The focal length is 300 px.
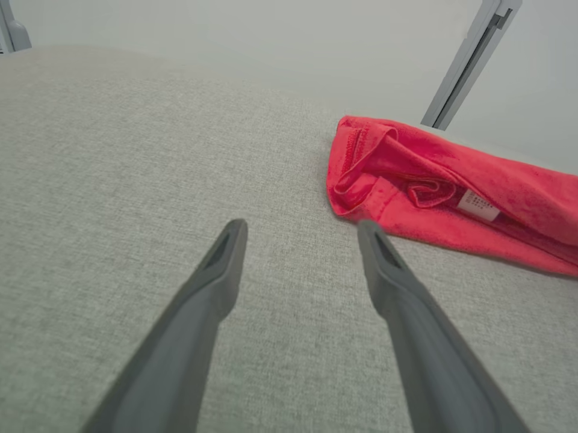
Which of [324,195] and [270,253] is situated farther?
[324,195]

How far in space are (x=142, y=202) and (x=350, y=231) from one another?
0.130 m

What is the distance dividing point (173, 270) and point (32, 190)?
104 mm

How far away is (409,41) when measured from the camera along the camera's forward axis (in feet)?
1.819

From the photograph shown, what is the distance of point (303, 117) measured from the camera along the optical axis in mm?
306

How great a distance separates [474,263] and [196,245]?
0.578 ft

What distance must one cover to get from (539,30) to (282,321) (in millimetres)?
717

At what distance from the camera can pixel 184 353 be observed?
0.064 meters

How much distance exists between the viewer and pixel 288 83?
0.660 m

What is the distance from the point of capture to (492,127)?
2.081 ft

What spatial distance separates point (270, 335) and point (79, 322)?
0.272 feet

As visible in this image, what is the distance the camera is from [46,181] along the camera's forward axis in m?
0.185

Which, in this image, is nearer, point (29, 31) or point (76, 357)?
point (76, 357)

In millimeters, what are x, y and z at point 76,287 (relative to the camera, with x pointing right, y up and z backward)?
(-99, -33, -142)

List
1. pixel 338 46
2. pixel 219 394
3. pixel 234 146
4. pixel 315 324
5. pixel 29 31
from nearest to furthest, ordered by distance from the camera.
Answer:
pixel 219 394
pixel 315 324
pixel 234 146
pixel 338 46
pixel 29 31

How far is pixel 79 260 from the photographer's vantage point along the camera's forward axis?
15.2 centimetres

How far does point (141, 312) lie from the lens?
0.139 meters

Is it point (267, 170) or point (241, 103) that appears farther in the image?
point (241, 103)

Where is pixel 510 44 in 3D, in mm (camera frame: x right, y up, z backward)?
(436, 339, -521)

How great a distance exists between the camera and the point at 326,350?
139 mm

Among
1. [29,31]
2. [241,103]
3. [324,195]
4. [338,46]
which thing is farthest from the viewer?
[29,31]

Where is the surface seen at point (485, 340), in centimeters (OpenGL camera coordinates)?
(10.7, -6.8, -15.2)

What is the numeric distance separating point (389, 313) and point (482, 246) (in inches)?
6.03
